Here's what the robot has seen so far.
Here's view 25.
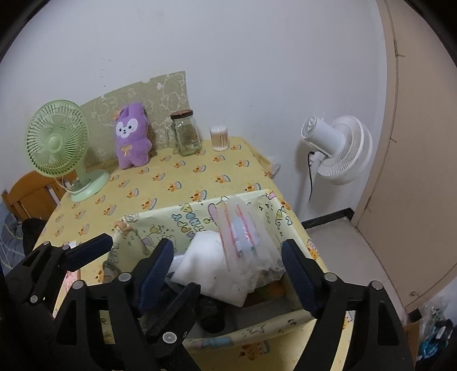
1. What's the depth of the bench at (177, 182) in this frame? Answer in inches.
16.8 inches
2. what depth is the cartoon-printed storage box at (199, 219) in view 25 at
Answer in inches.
8.3 inches
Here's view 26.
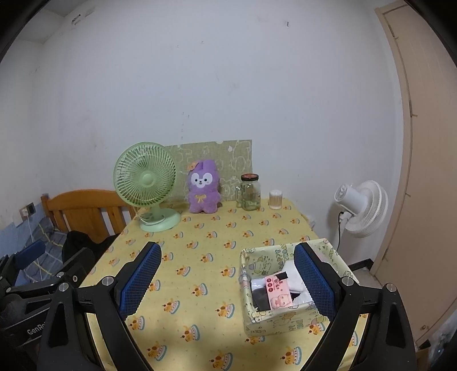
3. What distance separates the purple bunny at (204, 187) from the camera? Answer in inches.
27.6 inches
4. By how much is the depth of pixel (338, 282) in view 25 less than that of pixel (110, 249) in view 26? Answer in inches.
16.9 inches
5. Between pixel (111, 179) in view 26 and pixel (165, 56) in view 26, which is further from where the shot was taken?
pixel (111, 179) in view 26
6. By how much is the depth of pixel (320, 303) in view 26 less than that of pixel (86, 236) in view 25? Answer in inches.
9.1 inches
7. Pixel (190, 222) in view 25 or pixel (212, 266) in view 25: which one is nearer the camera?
pixel (212, 266) in view 25
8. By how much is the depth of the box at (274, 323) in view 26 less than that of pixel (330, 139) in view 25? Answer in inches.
12.2 inches
